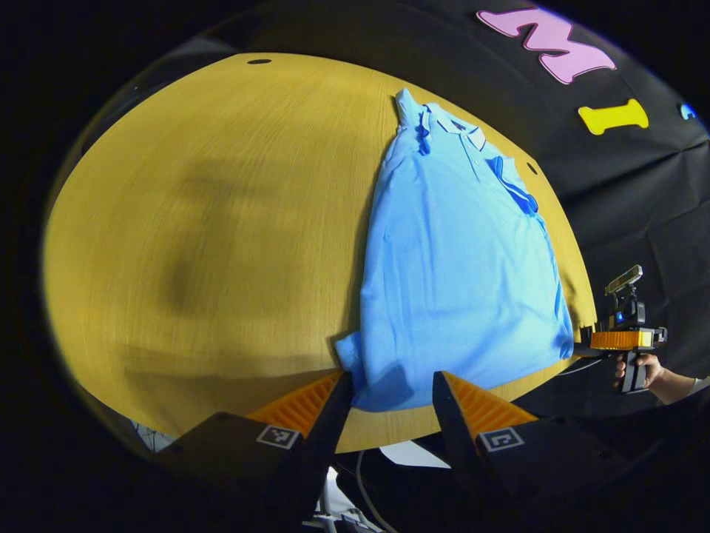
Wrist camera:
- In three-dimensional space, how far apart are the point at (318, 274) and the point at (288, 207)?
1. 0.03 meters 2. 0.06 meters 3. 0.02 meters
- 2.
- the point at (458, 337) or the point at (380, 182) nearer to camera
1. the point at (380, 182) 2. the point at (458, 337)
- 2.
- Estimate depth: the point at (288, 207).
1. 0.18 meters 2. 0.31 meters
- 1.
